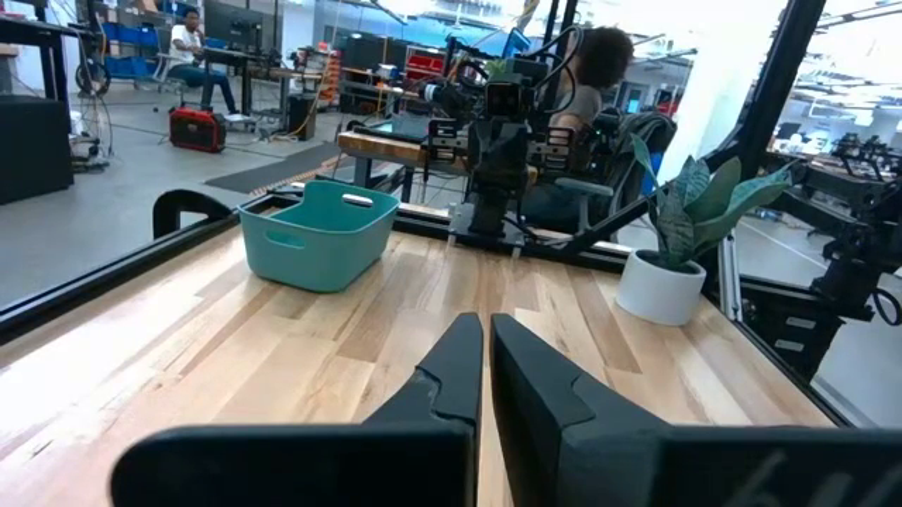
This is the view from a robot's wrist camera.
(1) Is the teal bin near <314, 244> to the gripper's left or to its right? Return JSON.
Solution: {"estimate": "left"}
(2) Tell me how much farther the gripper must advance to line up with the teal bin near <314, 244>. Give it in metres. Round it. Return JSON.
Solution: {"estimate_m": 0.36}
